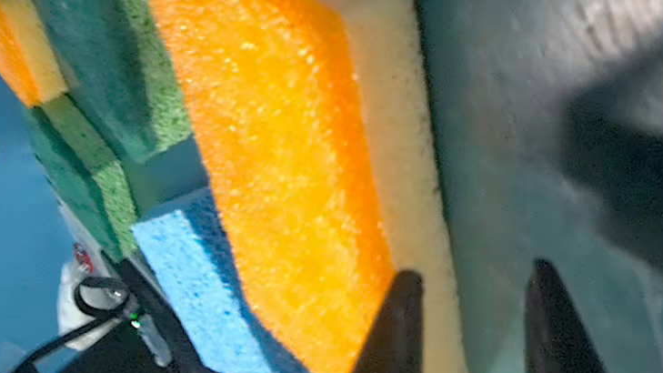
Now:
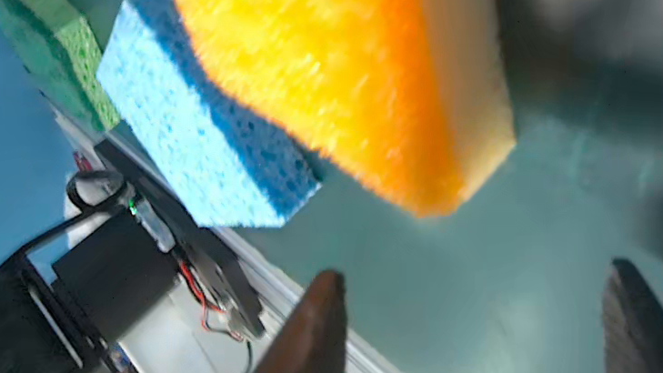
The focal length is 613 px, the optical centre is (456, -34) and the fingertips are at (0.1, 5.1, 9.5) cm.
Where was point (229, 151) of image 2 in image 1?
[250, 337]
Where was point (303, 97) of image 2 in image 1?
[316, 343]
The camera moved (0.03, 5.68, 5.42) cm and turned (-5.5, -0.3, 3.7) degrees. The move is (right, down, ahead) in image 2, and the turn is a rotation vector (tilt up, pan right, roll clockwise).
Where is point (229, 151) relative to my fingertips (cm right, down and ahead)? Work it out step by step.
In image 1: (250, 337)
Lens distortion: small, but non-square pixels can throw off triangulation
Depth by eye ≈ 17.8 cm
Right of the camera ≈ -6.6 cm
Down from the camera ≈ 5.0 cm
Offset = (right, down, depth) - fingertips = (-6.6, 5.0, 17.8) - (0.1, 5.1, 9.5) = (-6.7, -0.1, 8.3) cm
Would closing now pinch that exact spot? no
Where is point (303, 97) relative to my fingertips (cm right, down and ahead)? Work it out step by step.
In image 1: (316, 343)
Lens distortion: small, but non-square pixels can throw off triangulation
Depth by eye ≈ 9.5 cm
Right of the camera = (x - centre x) * depth / focal length = (303 - 456) * 9.5 / 613 = -2.4 cm
Down from the camera = (y - centre y) * depth / focal length = (97 - (-34)) * 9.5 / 613 = 2.0 cm
Offset = (right, down, depth) - fingertips = (-2.4, 2.0, 9.5) - (0.1, 5.1, 9.5) = (-2.5, -3.1, 0.0) cm
Would closing now pinch that exact spot? no
